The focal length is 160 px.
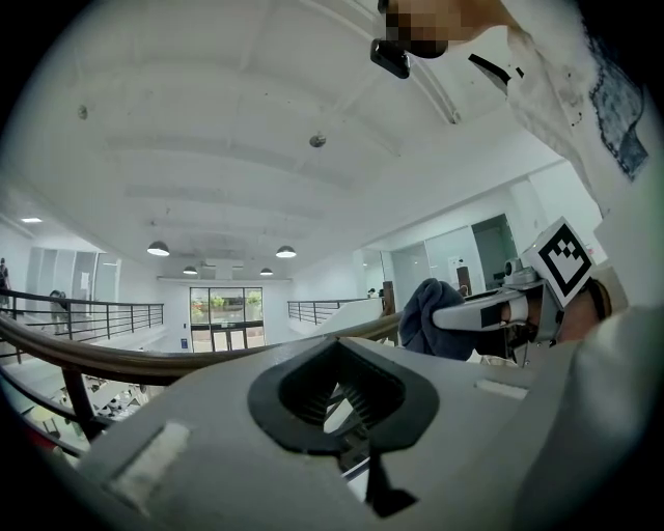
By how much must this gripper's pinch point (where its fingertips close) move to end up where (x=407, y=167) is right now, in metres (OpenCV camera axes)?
(1.245, -1.660, 2.212)

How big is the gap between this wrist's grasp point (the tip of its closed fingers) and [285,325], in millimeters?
7978

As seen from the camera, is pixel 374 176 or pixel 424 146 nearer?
pixel 424 146

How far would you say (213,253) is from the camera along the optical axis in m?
5.271

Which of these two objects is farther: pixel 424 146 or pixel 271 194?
pixel 271 194

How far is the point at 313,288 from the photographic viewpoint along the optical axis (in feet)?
17.931

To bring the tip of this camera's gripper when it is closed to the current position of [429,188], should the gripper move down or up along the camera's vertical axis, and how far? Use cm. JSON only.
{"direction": "up", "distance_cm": 116.1}

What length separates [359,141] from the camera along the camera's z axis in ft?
7.340

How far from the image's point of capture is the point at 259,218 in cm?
406.1

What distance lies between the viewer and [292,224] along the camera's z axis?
4.584 metres

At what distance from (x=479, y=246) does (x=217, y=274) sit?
7729mm

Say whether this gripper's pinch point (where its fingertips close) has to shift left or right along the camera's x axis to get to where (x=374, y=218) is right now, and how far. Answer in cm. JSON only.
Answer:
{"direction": "right", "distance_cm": 77.3}

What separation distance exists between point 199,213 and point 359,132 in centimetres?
411.9

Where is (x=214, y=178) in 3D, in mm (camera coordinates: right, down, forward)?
(-2425, -1671, 2521)

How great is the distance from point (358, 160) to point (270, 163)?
1649 mm

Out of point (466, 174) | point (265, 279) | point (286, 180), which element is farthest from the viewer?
point (265, 279)

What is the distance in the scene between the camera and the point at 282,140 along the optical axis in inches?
82.63

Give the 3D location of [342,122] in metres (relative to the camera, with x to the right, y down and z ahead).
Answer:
(0.132, -2.039, 1.874)

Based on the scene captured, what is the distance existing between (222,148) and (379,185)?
289.4 cm

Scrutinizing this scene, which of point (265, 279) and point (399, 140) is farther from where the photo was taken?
point (265, 279)

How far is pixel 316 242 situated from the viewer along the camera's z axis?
4841 mm

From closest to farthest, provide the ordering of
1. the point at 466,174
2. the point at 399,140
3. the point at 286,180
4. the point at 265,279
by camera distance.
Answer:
the point at 466,174, the point at 399,140, the point at 286,180, the point at 265,279

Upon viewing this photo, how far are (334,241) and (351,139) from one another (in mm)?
2404

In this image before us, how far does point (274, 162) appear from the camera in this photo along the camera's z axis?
2521 mm

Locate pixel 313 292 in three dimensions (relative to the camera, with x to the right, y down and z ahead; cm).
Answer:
(-70.7, 112.5, 545.4)

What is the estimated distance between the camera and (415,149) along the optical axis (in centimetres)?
216.0

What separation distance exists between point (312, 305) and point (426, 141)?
17.432ft
